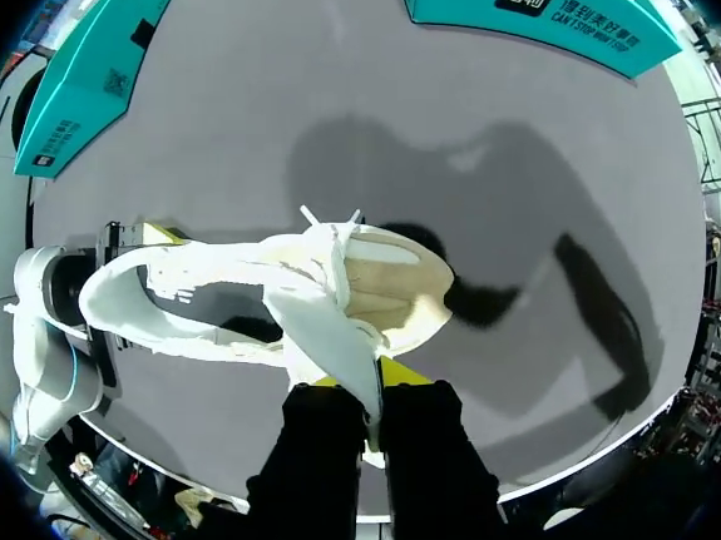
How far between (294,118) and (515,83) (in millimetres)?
223

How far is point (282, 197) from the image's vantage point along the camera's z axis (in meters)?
0.216

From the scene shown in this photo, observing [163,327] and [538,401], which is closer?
[163,327]

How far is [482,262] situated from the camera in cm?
20.8

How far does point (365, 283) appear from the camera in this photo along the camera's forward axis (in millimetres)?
156

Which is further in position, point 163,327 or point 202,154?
point 202,154

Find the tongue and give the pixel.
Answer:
(329, 312)

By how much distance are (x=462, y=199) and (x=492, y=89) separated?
12.2 centimetres

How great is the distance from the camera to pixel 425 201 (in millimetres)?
207

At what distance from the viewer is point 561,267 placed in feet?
0.662

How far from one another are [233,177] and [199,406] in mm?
270

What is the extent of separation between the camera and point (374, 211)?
0.694ft

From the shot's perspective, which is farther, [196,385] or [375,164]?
[196,385]

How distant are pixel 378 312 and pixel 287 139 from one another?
16.8 cm

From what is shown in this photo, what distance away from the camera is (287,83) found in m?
0.203

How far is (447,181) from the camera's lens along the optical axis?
20.3cm

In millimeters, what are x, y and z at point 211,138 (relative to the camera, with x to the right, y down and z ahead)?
(-153, -132, 215)

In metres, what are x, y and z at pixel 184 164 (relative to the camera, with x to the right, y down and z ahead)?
(-0.187, -0.109, 0.221)
